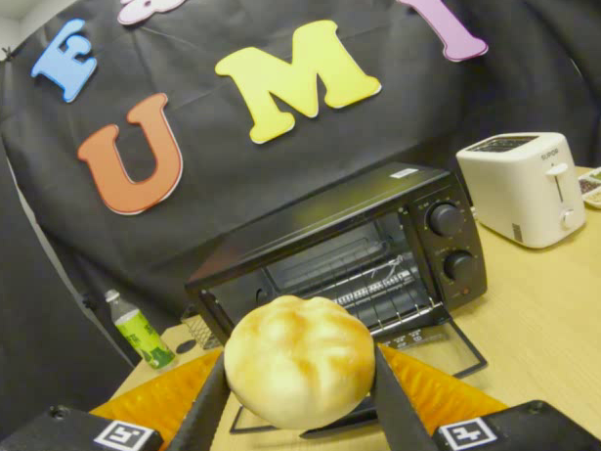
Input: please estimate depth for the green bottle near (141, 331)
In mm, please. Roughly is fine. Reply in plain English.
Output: I'd estimate 503 mm.
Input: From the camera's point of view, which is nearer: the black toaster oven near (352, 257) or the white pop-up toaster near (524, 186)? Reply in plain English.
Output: The white pop-up toaster is in front.
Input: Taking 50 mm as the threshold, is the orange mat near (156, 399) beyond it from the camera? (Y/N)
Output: Y
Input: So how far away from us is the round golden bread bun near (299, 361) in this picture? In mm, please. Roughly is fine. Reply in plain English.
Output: Estimated at 112 mm.
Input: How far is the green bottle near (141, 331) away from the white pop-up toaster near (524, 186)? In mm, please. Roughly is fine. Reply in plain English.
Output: roughly 673 mm
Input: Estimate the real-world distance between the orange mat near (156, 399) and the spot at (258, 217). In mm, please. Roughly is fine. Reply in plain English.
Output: I get 655 mm.
